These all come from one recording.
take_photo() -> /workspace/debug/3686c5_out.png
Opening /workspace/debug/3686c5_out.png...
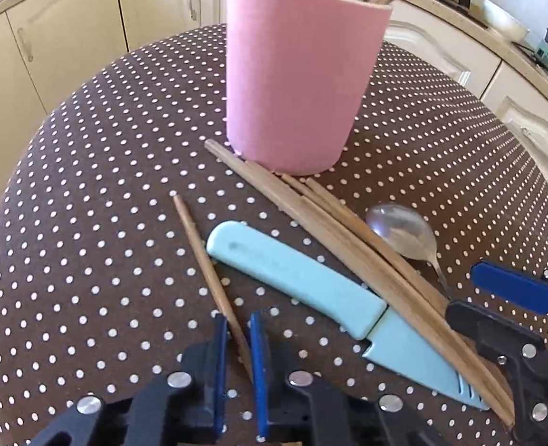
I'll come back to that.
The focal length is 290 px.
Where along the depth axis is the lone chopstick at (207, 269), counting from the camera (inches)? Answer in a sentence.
The depth of the lone chopstick at (207, 269) is 5.2 in.

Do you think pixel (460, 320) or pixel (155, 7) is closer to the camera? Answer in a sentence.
Depth-wise, of pixel (460, 320) and pixel (155, 7), the nearer is pixel (460, 320).

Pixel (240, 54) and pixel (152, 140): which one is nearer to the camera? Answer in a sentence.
Looking at pixel (240, 54) and pixel (152, 140), what sits nearer the lens is pixel (240, 54).

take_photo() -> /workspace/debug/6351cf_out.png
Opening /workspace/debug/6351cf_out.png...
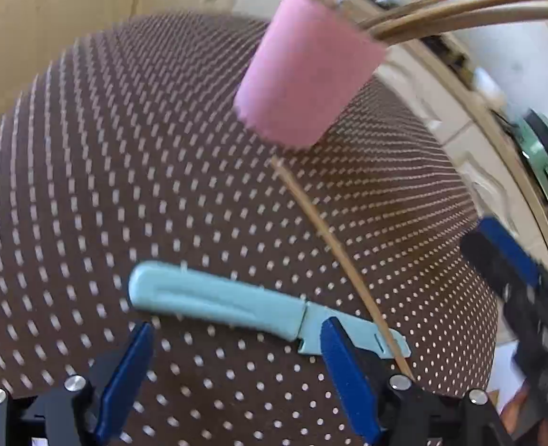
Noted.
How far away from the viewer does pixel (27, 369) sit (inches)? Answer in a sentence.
The estimated depth of pixel (27, 369) from the camera is 3.3 in.

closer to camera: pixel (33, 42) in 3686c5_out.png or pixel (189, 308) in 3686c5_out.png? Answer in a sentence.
Looking at pixel (33, 42) in 3686c5_out.png and pixel (189, 308) in 3686c5_out.png, the camera sits closer to pixel (189, 308) in 3686c5_out.png.

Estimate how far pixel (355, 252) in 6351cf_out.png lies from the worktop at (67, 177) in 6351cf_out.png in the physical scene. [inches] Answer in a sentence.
The distance from the worktop at (67, 177) in 6351cf_out.png to pixel (355, 252) in 6351cf_out.png is 7.7 in.

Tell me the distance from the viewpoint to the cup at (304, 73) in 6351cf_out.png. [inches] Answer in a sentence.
The depth of the cup at (304, 73) in 6351cf_out.png is 7.2 in.

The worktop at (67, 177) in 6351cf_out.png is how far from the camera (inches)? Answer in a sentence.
The worktop at (67, 177) in 6351cf_out.png is at a depth of 5.3 in.

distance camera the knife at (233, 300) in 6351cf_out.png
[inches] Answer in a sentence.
The knife at (233, 300) in 6351cf_out.png is at a depth of 5.6 in.

